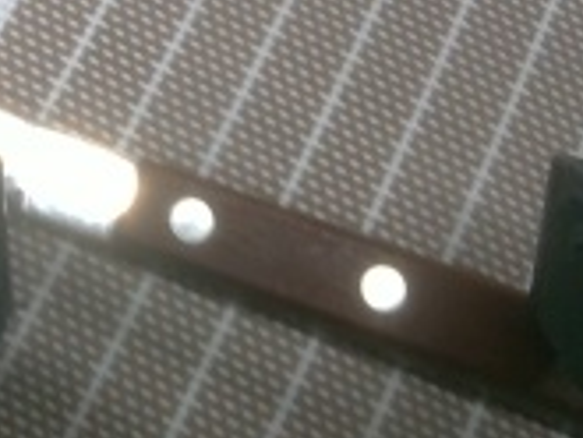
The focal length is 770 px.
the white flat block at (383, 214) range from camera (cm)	no white flat block in this image
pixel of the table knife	(37, 188)
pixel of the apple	no apple in this image
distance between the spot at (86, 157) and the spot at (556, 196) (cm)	6.3
